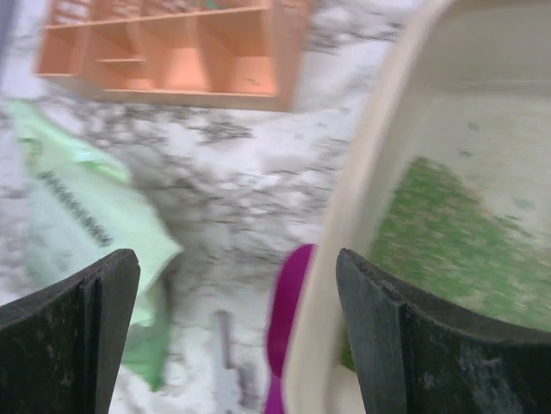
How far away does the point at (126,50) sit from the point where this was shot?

about 46.9 centimeters

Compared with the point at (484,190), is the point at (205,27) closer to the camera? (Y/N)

N

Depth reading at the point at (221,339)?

about 39.6 centimeters

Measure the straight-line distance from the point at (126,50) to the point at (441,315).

about 50.1 centimeters

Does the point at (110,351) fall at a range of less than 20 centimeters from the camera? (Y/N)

Y

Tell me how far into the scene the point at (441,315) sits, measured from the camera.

about 8.3 centimeters

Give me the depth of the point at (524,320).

about 29.3 centimeters

